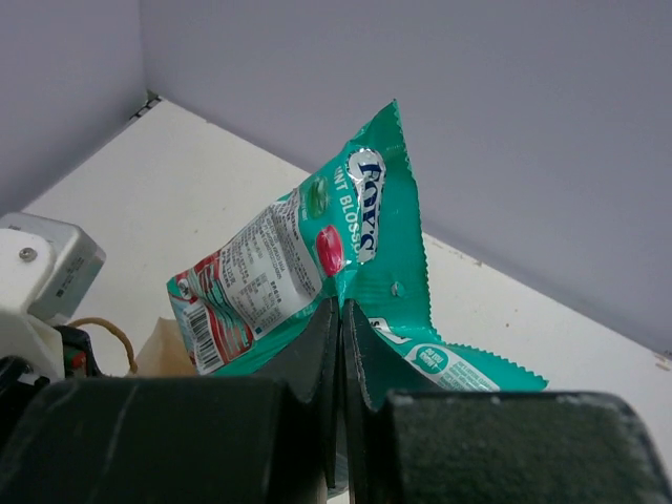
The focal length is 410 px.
farther from lens, the surface at (x=567, y=343) or the surface at (x=298, y=383) ... the surface at (x=567, y=343)
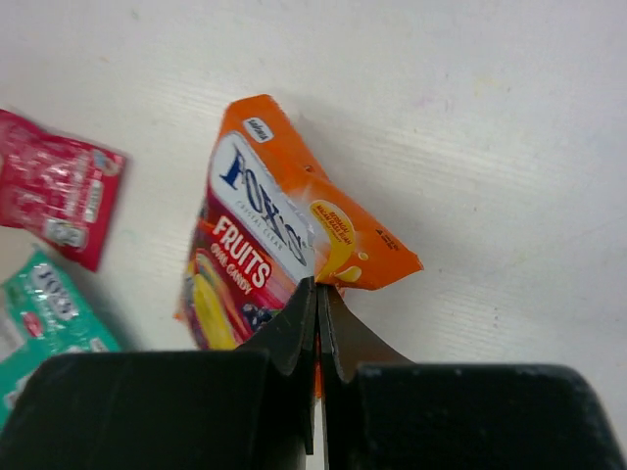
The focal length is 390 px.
farther from lens, the surface at (x=14, y=133) or the surface at (x=316, y=198) ... the surface at (x=14, y=133)
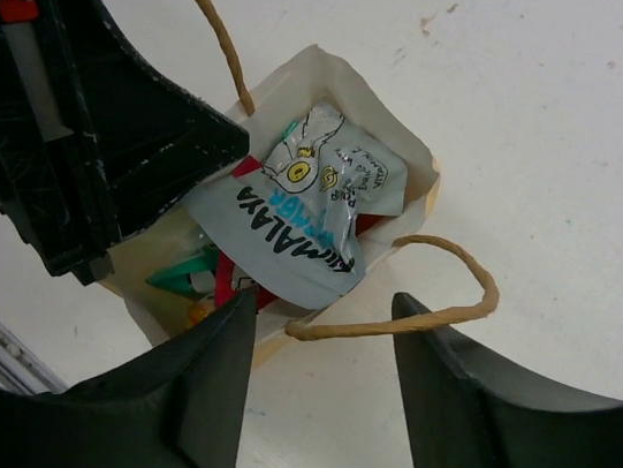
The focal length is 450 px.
farther from lens, the surface at (x=223, y=435) or the surface at (x=541, y=183) ... the surface at (x=541, y=183)
